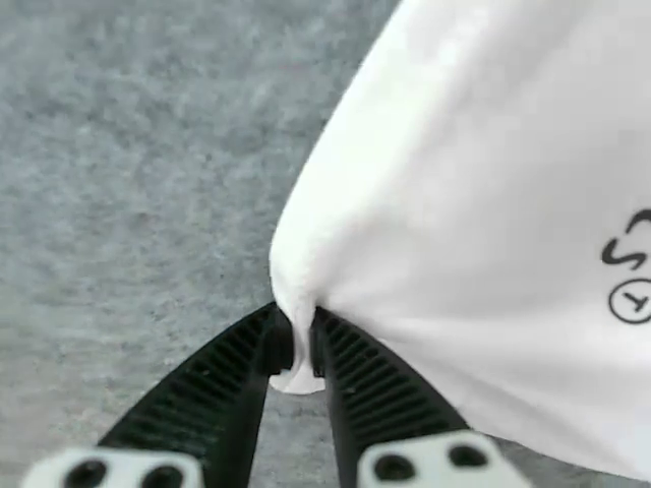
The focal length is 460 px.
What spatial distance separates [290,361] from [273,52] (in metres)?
0.077

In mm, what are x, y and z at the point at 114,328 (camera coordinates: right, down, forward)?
(-54, 24, 126)

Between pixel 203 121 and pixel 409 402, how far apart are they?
0.069m

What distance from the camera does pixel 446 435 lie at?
80 millimetres

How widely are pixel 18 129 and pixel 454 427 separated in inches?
4.07

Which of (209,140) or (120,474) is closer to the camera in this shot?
(120,474)

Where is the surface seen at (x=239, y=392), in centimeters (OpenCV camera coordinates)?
(-1.5, 3.1, 9.4)

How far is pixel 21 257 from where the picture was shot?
0.371ft

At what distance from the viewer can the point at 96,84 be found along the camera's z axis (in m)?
0.088

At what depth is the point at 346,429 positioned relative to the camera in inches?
3.41

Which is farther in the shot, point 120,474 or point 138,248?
point 138,248

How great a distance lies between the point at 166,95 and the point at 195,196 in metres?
0.022

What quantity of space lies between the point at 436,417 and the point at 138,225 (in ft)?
0.249

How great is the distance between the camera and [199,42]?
0.083 metres

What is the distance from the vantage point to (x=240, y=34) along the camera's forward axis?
8.2 centimetres

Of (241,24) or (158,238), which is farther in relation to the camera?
(158,238)

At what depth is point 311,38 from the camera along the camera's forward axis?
0.082 m

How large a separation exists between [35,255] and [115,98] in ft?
0.161

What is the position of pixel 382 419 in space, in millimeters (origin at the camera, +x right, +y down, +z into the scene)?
(13, 34, 88)

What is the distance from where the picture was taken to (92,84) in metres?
0.088

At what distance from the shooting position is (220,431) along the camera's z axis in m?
0.085
